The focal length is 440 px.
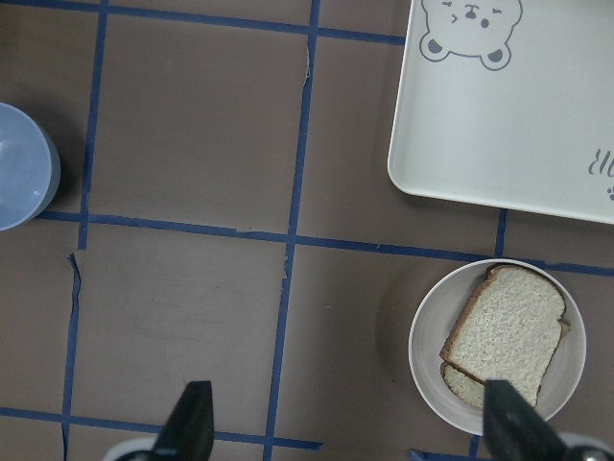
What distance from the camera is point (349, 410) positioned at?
52.1cm

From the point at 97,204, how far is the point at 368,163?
1.037ft

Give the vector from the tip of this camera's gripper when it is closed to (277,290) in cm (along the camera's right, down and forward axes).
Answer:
(-4.9, 1.0, 35.6)

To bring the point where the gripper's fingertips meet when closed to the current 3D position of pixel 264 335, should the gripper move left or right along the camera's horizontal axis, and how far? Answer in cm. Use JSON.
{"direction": "left", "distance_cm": 6.5}

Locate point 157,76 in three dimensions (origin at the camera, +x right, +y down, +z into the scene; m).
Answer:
(-0.173, -0.178, 0.508)

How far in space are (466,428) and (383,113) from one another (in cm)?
36.7

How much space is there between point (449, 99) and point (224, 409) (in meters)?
0.443

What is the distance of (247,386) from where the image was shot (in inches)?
20.48

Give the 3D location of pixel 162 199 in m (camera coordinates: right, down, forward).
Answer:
(-0.169, -0.038, 0.513)

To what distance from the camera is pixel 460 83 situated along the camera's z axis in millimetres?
506

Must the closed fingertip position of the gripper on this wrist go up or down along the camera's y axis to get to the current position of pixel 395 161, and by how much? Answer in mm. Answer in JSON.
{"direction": "up", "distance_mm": 138}

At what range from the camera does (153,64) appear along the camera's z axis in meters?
0.508

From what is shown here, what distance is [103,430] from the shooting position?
52.2cm

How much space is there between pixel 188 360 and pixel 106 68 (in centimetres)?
34.9

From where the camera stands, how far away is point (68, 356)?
20.42 inches

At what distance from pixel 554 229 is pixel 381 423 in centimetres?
30.3

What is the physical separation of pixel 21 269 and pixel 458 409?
529mm

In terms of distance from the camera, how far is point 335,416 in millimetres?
521

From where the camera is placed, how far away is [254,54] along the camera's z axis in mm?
507

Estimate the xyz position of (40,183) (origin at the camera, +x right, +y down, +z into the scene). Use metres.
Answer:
(-0.303, -0.055, 0.500)

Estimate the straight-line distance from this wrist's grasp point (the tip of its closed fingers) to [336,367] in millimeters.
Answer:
373

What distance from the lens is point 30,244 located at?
1.687ft
